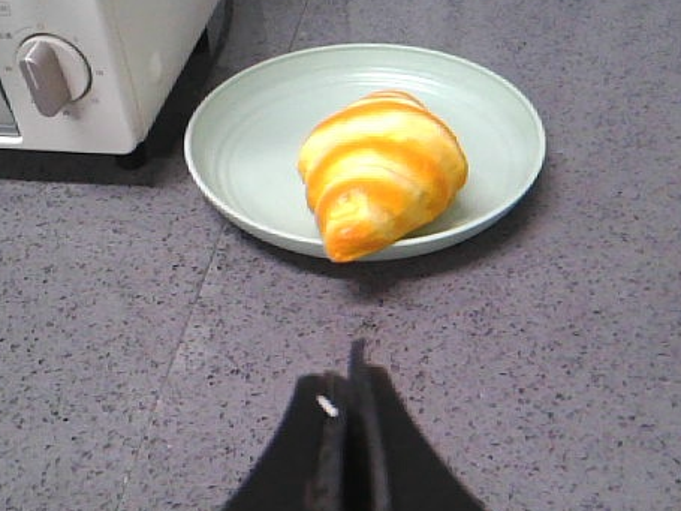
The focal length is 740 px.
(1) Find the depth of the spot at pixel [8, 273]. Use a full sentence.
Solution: The estimated depth of the spot at pixel [8, 273] from the camera is 367 millimeters.
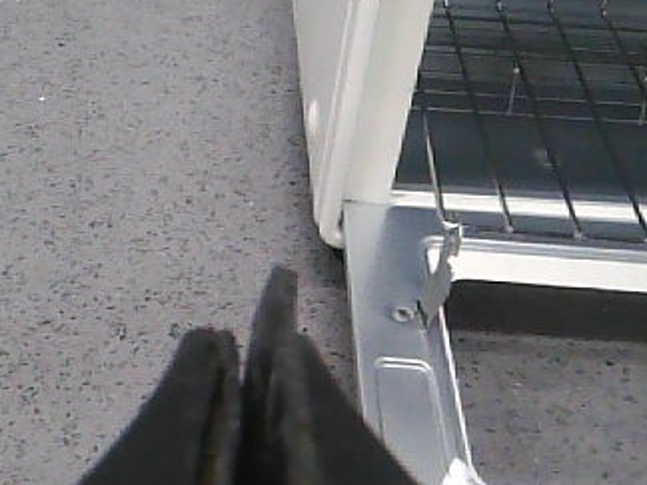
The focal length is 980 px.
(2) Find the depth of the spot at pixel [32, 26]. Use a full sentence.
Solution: The estimated depth of the spot at pixel [32, 26] from the camera is 517 millimeters.
